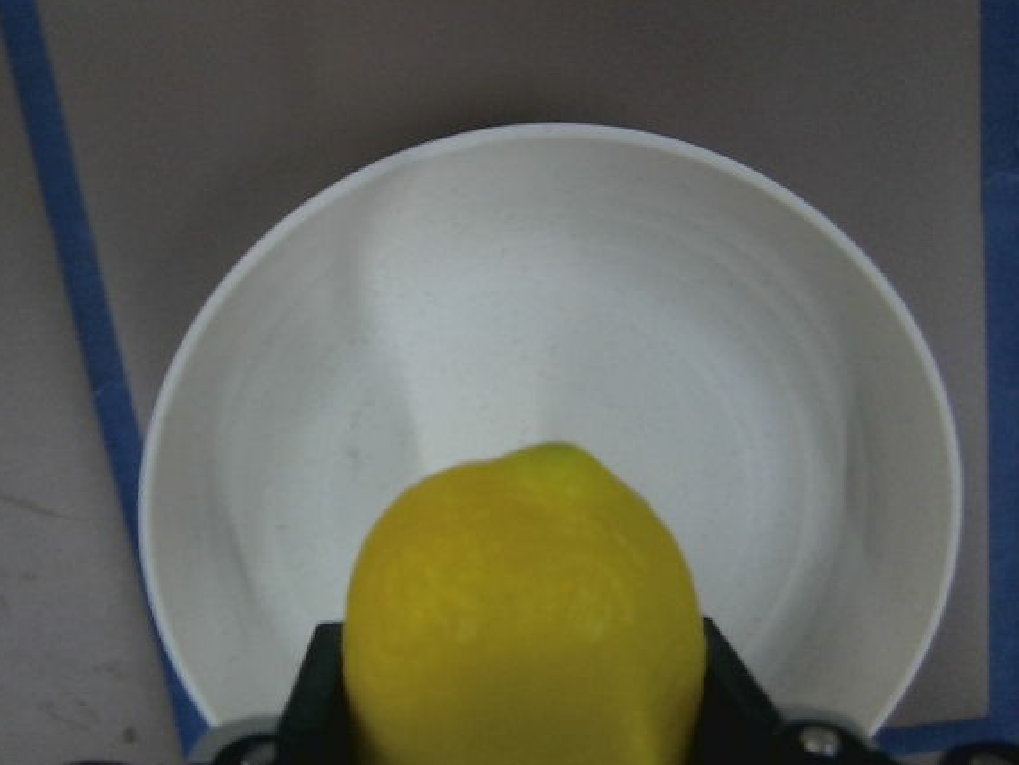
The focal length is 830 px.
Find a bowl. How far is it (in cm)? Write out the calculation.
Position in the image: (615, 292)
Edge pixels: (152, 420), (952, 431)
Span in pixels = sqrt((952 - 152)^2 + (431 - 420)^2) = 800 px
Physical span: about 18.7 cm
Depth = focal length * physical span / span in pixels = 830 * 18.7 / 800 = 19.4 cm
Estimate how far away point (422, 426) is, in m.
0.219
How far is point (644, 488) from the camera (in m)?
0.223
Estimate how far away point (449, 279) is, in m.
0.209
